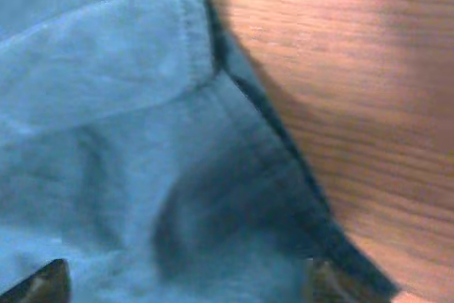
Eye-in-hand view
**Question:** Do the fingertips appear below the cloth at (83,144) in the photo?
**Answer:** yes

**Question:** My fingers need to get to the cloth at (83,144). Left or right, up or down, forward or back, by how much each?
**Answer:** 61 mm to the left; 5 mm up; 107 mm forward

